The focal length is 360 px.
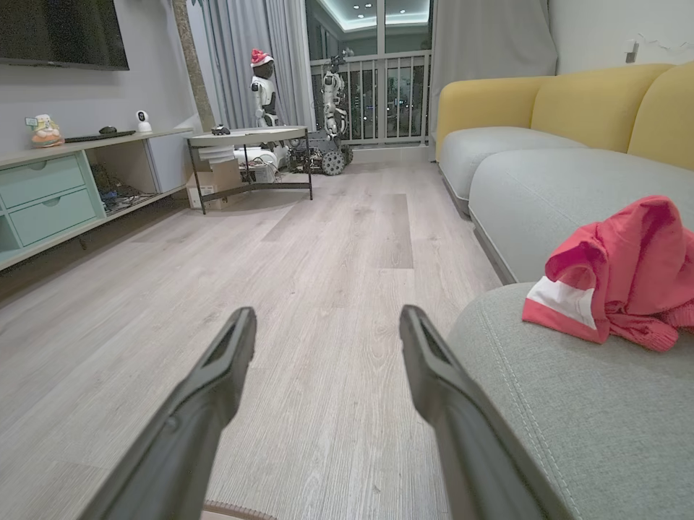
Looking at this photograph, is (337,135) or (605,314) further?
(337,135)

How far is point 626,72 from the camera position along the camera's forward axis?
5.310 ft

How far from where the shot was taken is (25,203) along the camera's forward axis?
131.7 centimetres

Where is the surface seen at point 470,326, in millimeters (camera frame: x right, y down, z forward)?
(166, 90, 498)

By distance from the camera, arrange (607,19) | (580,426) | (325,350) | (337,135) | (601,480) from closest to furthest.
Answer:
1. (601,480)
2. (580,426)
3. (325,350)
4. (607,19)
5. (337,135)

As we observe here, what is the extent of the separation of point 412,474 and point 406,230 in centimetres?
129.2

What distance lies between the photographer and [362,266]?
1448 mm

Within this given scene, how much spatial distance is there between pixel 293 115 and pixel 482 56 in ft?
5.937

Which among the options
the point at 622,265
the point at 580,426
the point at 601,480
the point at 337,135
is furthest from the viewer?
the point at 337,135

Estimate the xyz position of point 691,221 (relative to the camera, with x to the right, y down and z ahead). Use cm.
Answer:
(63.1, -7.1, 68.7)

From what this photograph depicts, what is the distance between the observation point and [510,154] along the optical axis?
1.512 m

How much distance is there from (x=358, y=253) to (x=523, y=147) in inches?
34.60

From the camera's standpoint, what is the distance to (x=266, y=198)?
103.12 inches

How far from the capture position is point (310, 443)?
0.702 meters

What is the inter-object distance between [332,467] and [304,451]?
0.205 feet

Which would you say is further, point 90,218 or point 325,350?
point 90,218

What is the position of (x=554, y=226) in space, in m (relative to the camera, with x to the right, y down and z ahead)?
(0.469, -0.075, 0.852)

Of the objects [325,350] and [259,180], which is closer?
[325,350]

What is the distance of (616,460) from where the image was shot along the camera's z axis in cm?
27.2

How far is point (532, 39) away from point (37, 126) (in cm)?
358.6

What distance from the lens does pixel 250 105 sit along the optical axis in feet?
11.819

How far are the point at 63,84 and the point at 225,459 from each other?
2.271 metres

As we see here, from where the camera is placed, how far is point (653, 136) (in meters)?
1.405
